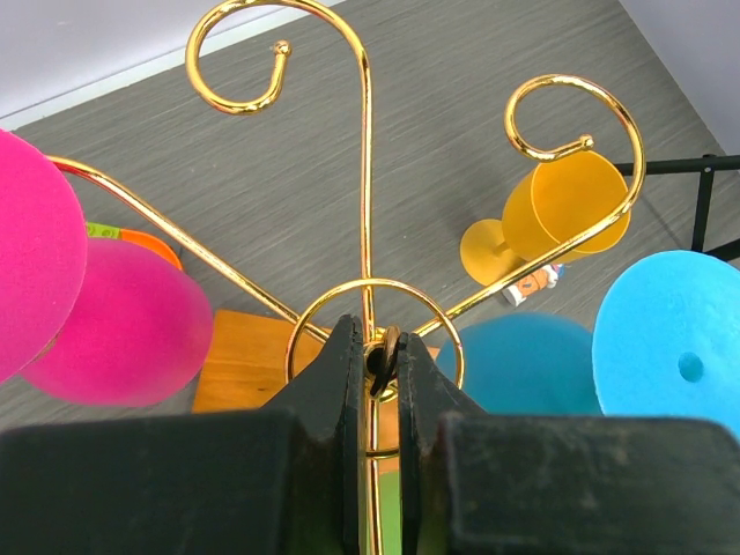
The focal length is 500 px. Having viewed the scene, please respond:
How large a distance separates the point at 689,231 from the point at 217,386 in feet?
1.797

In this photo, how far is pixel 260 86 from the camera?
0.524m

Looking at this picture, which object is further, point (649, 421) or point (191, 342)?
point (191, 342)

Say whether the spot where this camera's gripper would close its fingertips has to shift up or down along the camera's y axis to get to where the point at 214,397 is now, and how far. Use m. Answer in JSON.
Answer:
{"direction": "down", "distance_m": 0.084}

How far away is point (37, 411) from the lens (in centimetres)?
42.8

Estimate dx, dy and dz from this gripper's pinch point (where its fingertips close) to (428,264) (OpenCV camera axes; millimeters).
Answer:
(55, -32, 361)

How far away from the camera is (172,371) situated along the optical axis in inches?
9.37

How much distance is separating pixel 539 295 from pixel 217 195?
13.47 inches

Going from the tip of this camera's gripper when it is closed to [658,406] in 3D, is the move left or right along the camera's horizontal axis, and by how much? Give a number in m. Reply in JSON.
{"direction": "right", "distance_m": 0.080}

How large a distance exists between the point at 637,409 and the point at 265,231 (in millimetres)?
403

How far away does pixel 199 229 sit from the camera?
482mm

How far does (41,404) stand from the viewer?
1.411ft

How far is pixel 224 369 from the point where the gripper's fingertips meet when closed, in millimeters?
324

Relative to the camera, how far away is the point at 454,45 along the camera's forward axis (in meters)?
0.573

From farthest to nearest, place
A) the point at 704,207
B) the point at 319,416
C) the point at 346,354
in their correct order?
the point at 704,207
the point at 346,354
the point at 319,416

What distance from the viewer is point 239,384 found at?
439mm

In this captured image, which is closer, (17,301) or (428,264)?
(17,301)

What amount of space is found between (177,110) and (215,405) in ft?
0.952

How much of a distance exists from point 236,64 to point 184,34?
0.187 feet

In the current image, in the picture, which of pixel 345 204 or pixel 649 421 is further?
pixel 345 204

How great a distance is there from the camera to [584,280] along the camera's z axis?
1.749 feet

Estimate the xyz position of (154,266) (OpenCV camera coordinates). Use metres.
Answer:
(-0.094, -0.005, 0.224)

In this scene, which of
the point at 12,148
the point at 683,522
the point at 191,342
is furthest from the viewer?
the point at 191,342

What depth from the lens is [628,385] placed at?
0.467ft

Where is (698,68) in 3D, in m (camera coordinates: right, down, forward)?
(0.417, -0.265, 0.604)

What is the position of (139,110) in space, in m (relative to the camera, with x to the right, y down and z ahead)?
(-0.225, -0.163, 0.499)

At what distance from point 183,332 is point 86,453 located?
0.218m
